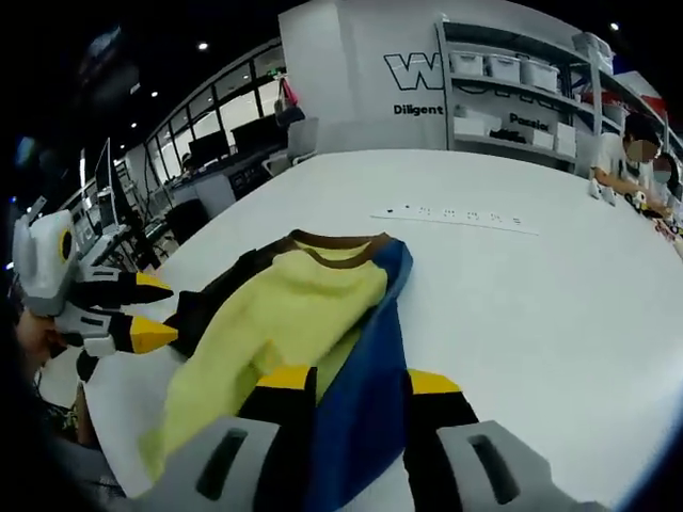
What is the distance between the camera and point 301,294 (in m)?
0.227

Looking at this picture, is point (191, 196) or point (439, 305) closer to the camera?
point (439, 305)

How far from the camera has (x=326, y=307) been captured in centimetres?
21.2

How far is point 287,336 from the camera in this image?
18.5 cm

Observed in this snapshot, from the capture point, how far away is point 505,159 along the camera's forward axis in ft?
2.128

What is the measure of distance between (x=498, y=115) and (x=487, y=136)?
0.639 metres

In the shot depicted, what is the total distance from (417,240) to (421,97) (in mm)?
2415

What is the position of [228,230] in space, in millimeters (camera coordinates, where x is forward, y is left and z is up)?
(439, 280, 81)

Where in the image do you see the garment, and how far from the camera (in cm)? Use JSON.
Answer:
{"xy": [288, 320], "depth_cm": 20.1}

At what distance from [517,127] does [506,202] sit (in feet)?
7.748

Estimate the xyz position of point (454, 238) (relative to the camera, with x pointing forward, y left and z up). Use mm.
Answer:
(295, -140, 41)

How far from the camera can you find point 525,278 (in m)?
0.214

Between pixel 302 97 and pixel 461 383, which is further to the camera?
pixel 302 97

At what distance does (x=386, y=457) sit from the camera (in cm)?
10.6

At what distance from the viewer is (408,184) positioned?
48.3 cm

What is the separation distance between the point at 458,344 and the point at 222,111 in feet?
15.085

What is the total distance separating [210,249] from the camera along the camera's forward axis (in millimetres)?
389

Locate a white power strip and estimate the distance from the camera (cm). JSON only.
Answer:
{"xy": [459, 217], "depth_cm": 33.9}
